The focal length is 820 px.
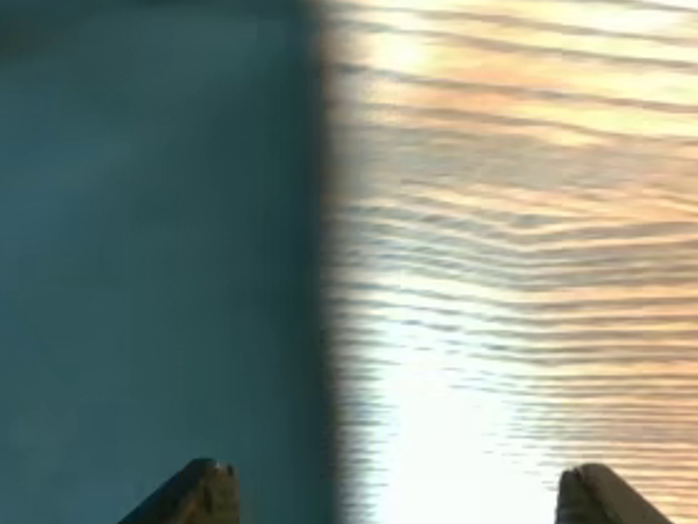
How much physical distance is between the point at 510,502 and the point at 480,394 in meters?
0.033

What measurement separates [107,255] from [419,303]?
8.0cm

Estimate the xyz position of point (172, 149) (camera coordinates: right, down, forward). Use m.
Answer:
(-0.042, -0.027, 0.199)

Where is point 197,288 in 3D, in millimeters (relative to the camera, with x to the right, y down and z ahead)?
(-38, 6, 211)

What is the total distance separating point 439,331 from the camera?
0.207m

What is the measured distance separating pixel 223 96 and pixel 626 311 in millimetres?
111

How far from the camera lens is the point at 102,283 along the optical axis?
0.214 meters

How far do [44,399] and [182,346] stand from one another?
0.142ft

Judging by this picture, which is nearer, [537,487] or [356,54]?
[356,54]

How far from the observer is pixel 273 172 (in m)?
0.198

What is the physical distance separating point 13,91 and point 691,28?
159 mm

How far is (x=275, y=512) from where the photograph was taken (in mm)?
232

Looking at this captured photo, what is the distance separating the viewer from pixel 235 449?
8.91 inches

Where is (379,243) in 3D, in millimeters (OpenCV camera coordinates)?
(8, -5, 201)

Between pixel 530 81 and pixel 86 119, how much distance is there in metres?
0.106

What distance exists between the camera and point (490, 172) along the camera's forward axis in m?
0.192

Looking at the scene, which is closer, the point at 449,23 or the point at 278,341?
the point at 449,23

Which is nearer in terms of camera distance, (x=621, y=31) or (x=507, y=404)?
(x=621, y=31)

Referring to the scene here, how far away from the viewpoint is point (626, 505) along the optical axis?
0.260 feet

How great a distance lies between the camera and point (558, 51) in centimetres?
18.0

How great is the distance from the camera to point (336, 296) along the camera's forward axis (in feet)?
0.680
